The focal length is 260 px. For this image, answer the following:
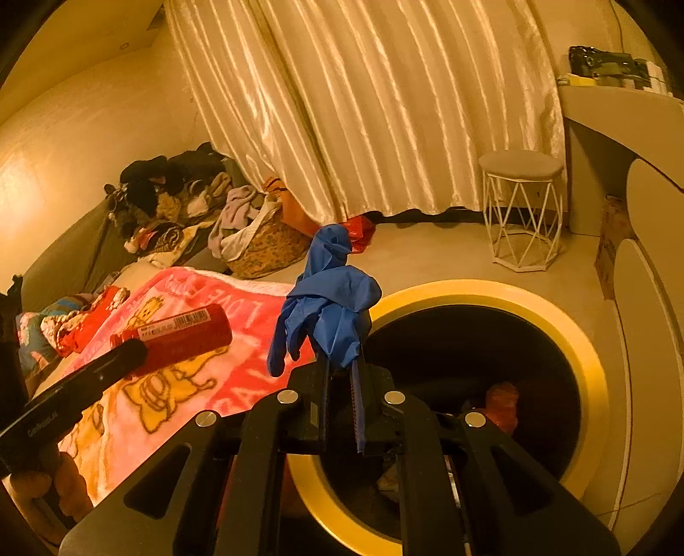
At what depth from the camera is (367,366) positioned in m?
0.100

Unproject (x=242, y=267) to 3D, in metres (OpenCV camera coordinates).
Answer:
(-0.616, -0.082, 1.562)

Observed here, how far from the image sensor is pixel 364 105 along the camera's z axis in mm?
1088

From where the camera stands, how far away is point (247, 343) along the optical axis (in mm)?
352

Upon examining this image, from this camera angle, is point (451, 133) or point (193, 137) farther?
point (193, 137)

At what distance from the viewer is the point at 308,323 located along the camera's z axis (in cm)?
11.9

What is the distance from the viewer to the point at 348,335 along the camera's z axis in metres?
0.106

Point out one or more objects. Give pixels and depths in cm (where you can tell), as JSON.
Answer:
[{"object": "yellow-rimmed bin", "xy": [594, 355]}, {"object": "blue glove", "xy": [329, 308], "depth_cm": 11.5}]

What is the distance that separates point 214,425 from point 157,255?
5.974 feet

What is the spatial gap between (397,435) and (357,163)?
4.723 ft

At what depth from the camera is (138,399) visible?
0.298m

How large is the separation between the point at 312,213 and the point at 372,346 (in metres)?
1.328

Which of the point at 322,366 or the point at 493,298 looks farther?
the point at 493,298

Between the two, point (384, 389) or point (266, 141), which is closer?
point (384, 389)

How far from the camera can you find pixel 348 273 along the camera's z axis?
0.400 feet

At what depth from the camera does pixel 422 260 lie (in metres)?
1.227

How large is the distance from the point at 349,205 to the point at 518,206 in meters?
0.962

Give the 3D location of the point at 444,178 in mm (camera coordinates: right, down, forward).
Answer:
(517, -511, 1160)
